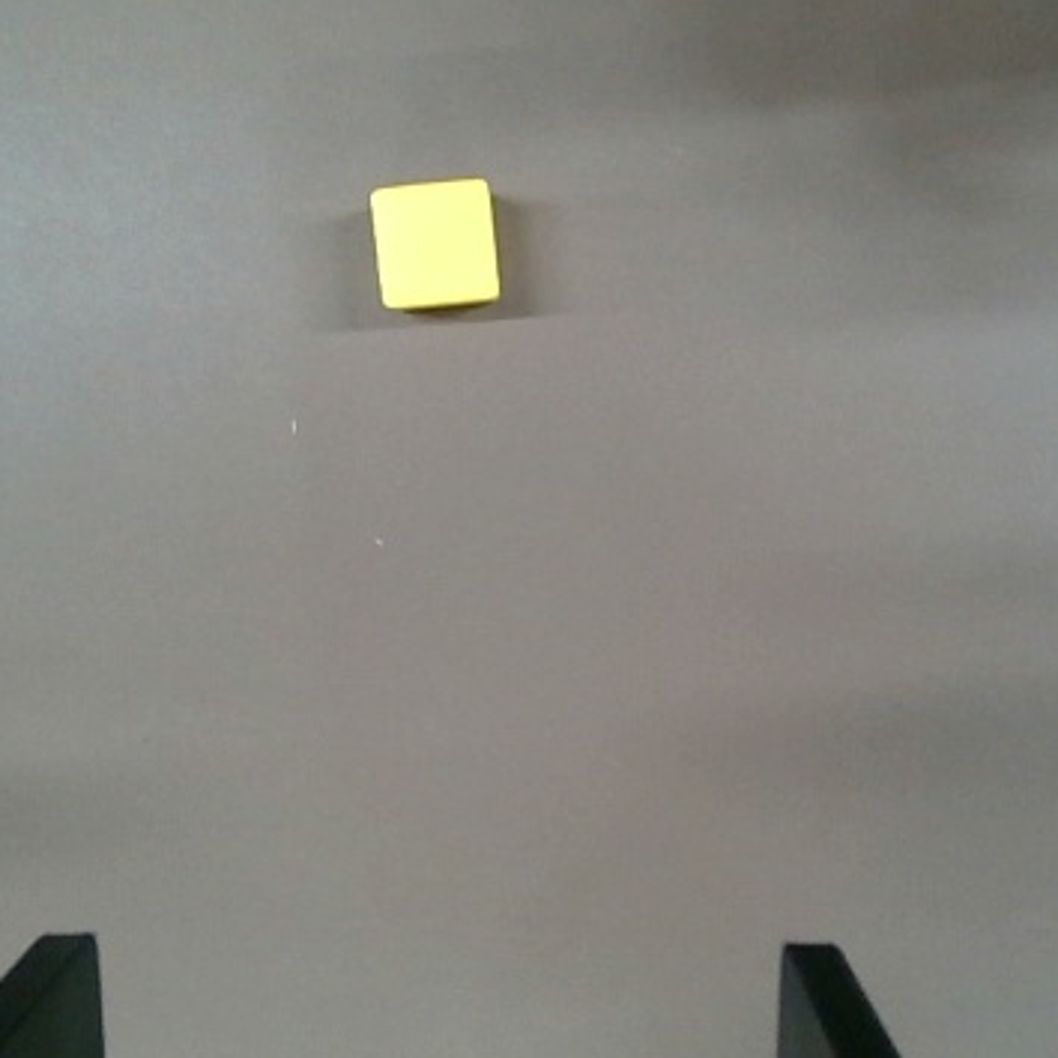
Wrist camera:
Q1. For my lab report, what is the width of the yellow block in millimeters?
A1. About 49 mm across.

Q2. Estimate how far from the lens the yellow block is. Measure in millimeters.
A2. About 488 mm from the camera.

